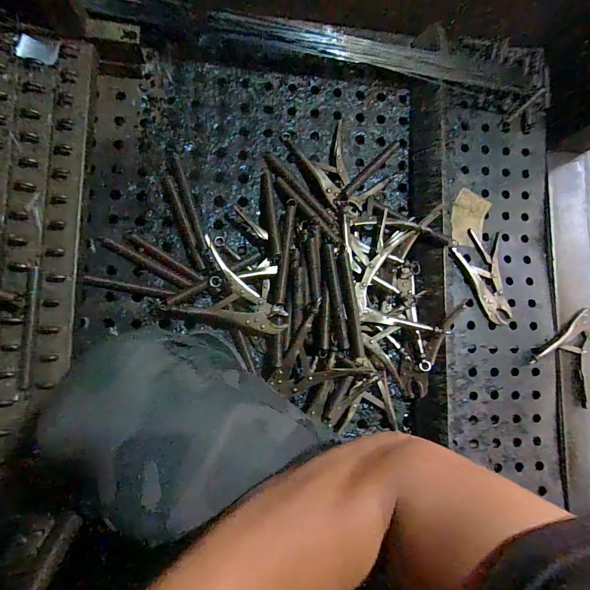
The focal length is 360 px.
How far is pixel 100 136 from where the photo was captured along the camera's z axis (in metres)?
0.693

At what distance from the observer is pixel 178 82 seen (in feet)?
2.401

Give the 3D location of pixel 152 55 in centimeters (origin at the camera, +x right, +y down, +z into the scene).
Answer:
(-28.2, -47.4, 70.1)

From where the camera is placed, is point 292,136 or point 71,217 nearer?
point 71,217

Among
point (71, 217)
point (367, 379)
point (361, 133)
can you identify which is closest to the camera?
point (71, 217)

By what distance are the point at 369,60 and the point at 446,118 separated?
0.680 ft

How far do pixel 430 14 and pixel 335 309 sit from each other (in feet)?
2.244

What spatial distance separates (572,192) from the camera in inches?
33.53

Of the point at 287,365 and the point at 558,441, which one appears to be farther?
the point at 558,441

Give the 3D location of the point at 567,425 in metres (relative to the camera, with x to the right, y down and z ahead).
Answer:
(0.591, 0.283, 0.775)

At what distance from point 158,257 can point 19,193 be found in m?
0.239

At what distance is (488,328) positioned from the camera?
779 millimetres

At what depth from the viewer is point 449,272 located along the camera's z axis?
0.755 metres

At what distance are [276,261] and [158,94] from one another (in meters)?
0.425

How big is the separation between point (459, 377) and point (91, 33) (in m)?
0.968

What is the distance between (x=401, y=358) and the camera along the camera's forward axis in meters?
0.724

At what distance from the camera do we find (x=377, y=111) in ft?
2.580

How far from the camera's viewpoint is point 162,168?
716 mm

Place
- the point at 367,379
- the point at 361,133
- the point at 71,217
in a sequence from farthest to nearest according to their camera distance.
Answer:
the point at 361,133 > the point at 367,379 > the point at 71,217

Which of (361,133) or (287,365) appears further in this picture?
(361,133)

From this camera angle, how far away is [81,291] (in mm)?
646

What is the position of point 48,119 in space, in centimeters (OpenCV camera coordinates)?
(-42.4, -30.1, 60.7)

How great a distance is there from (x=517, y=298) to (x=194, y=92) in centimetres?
82.8
